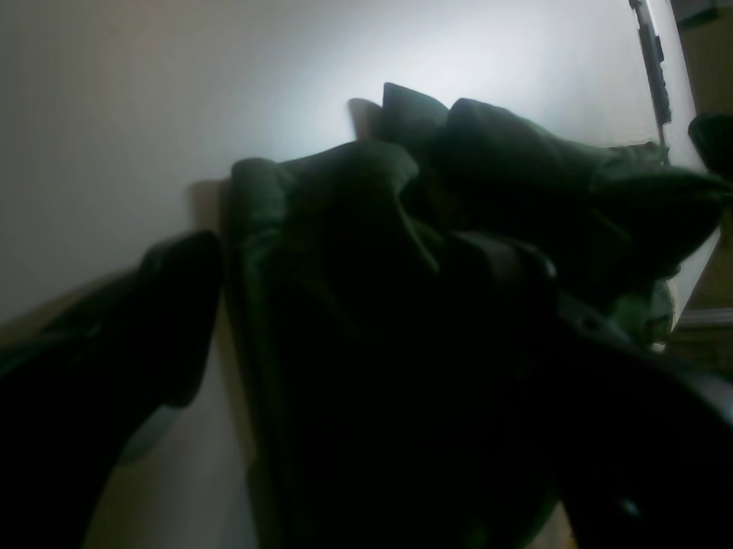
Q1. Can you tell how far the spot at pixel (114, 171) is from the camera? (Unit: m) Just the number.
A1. 0.096

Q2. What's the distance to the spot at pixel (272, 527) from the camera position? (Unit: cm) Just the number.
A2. 10.8

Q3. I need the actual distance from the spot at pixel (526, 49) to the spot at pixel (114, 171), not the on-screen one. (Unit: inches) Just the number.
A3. 10.6

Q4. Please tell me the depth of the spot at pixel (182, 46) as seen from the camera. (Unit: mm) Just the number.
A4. 108

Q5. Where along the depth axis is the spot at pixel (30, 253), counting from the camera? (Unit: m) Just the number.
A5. 0.083

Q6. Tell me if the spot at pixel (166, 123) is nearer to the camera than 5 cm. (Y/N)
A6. N.

